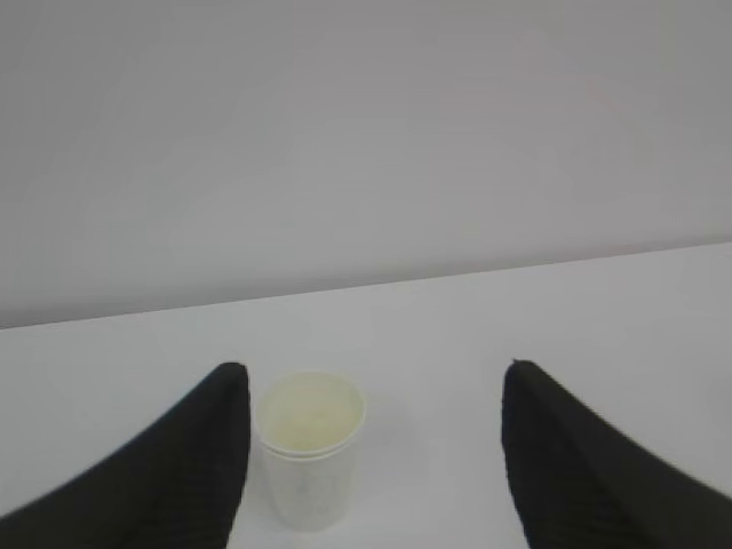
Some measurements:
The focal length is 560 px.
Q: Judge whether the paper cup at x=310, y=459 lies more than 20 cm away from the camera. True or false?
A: True
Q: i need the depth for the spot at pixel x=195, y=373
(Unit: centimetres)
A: 49.6
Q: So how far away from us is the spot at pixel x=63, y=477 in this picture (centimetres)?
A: 40.2
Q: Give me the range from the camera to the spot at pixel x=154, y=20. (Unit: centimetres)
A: 45.9
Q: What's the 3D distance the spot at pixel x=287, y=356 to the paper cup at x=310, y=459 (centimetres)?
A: 19.9
